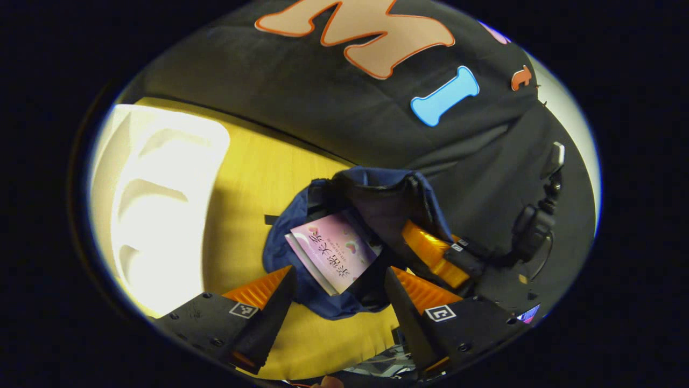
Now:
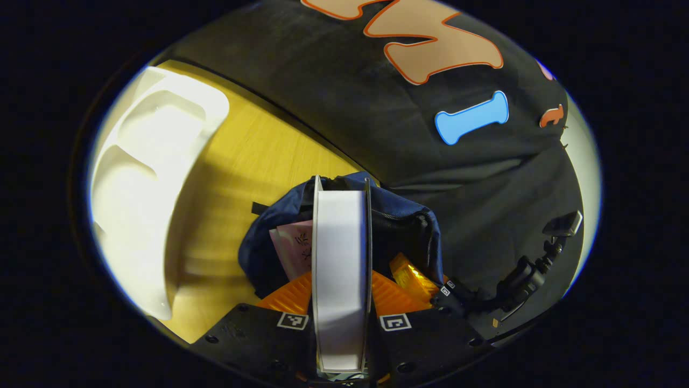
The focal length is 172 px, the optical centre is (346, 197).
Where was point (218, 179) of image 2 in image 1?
[229, 202]
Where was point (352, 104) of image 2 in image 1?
[332, 110]
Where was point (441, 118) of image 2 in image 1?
[416, 104]
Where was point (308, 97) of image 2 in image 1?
[291, 112]
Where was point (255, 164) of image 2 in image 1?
[260, 181]
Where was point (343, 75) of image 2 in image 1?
[316, 86]
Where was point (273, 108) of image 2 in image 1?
[261, 129]
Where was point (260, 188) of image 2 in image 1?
[269, 202]
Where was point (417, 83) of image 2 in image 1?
[384, 78]
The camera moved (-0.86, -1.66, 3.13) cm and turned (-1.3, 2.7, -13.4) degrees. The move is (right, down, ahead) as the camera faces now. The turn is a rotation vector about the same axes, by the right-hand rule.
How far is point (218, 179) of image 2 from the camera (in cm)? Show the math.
Same point in image 1: (229, 202)
Lens distortion: too large to triangulate
Estimated depth ≈ 24.7 cm
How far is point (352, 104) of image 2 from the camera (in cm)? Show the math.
Same point in image 1: (332, 110)
Lens distortion: too large to triangulate
Estimated depth ≈ 35.1 cm
